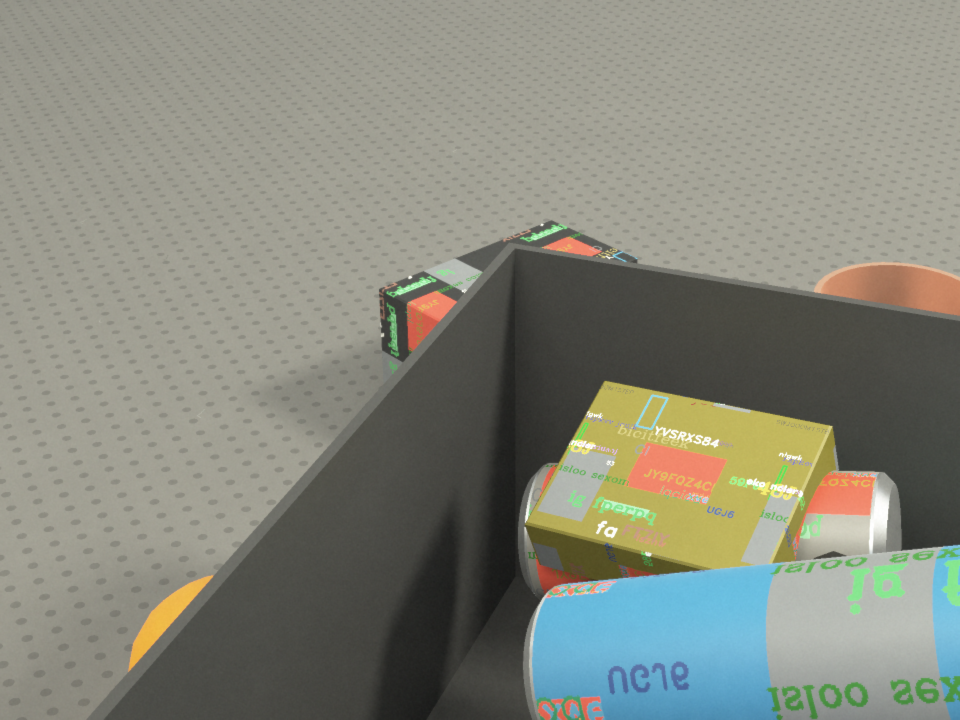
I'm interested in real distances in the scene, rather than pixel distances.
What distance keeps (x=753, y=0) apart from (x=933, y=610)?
3.854 ft

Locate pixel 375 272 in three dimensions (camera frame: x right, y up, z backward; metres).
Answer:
(-0.066, 0.056, -1.014)

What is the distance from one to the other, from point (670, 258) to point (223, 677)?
609mm

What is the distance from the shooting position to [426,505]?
23.96 inches

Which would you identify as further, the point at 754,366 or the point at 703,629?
the point at 754,366

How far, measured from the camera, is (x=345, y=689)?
565 mm

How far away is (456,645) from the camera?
0.672 metres

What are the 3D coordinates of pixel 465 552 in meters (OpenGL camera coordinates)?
(-0.006, -0.080, -0.662)

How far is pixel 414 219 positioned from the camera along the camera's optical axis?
108.3 cm

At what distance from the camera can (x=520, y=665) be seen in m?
0.681

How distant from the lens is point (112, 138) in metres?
1.218

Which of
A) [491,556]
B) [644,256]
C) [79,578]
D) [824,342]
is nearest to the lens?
[824,342]

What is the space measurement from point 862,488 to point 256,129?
772 millimetres

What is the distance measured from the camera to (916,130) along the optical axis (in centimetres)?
121.2

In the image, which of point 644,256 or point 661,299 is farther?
point 644,256

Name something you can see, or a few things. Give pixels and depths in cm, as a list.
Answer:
- box (678, 487): 56.3 cm

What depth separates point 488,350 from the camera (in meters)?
0.644

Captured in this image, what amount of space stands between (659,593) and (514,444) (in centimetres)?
25.4
